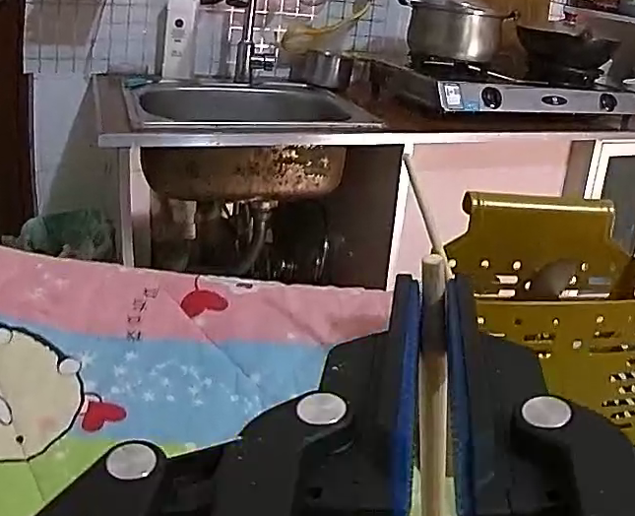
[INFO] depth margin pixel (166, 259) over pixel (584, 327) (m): 1.31
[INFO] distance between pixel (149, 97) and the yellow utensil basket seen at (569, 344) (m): 1.15
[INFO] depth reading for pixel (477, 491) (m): 0.07
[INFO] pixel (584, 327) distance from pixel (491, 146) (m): 1.12
